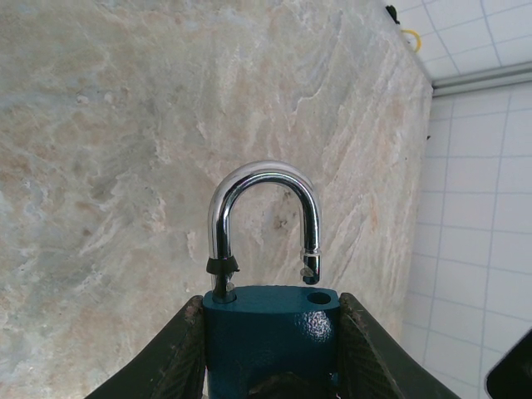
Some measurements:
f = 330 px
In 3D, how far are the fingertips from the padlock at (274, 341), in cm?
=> About 1.7cm
